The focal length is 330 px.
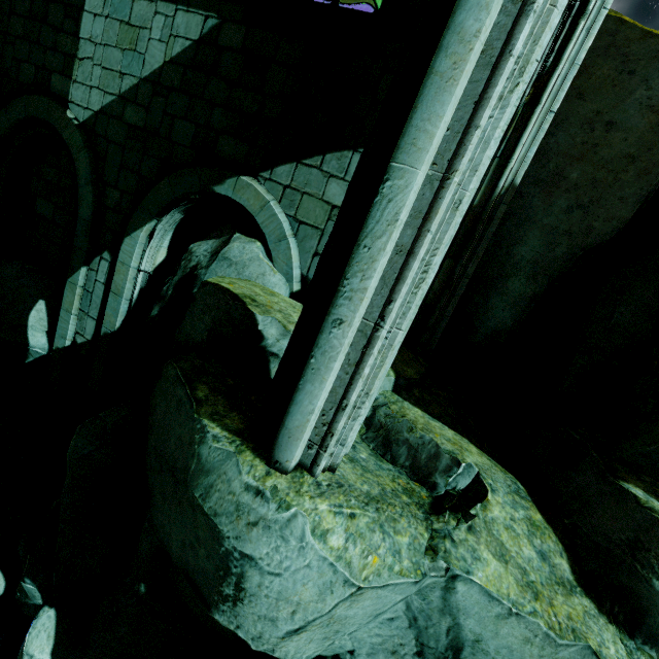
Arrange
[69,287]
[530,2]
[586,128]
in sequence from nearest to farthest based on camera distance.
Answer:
[530,2]
[586,128]
[69,287]

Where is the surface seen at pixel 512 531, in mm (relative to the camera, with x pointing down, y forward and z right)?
(1490, 2426, 1346)

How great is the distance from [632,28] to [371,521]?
7.28 m

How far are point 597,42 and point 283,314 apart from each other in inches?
238

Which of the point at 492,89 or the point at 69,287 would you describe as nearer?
the point at 492,89

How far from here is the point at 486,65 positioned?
1671 mm

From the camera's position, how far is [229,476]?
224cm

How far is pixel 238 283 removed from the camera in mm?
4332

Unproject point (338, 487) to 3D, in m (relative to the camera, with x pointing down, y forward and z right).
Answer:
(1.09, 2.27, 0.06)

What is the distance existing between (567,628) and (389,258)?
2456 mm

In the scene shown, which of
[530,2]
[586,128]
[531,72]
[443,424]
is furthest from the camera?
[586,128]

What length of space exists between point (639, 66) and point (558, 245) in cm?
267

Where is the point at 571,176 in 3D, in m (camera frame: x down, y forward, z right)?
(-2.12, 4.57, 3.36)

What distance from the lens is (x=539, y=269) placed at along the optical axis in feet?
15.3

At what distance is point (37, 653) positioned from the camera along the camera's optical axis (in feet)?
18.2

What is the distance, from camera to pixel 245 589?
2039 millimetres

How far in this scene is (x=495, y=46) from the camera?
1649 mm

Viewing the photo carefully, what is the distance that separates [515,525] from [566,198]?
4.33 meters

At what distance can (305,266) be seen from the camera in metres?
5.34

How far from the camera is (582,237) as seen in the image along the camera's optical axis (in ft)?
14.5

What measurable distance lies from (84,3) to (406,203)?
8740 mm

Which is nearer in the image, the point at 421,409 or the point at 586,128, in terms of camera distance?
the point at 421,409
